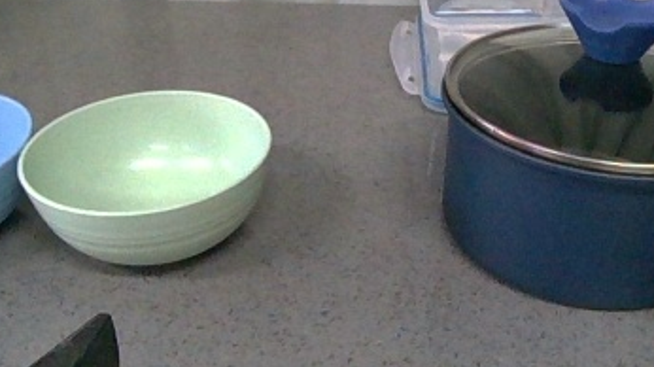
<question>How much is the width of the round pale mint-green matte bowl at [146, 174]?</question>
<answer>126 mm</answer>
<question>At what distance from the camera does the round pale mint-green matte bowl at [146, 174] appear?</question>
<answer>464 mm</answer>
